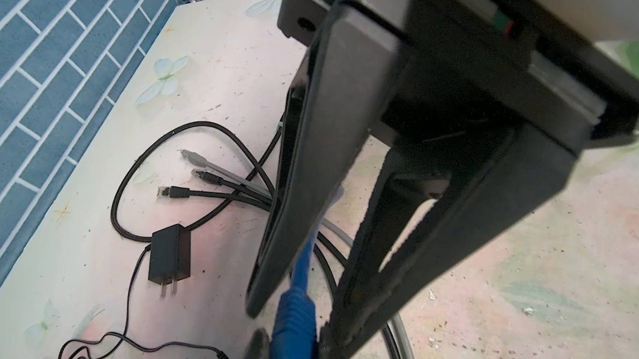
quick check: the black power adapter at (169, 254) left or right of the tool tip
Left, judging by the image.

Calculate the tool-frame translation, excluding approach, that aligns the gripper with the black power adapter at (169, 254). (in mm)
It's 120 mm left and 138 mm down in the gripper's frame.

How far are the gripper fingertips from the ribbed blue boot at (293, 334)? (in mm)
10 mm in a straight line.

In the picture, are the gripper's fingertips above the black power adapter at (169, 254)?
No.

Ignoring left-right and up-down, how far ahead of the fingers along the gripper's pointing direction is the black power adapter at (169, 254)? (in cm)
18.8 cm forward.

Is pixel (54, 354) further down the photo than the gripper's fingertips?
Yes.

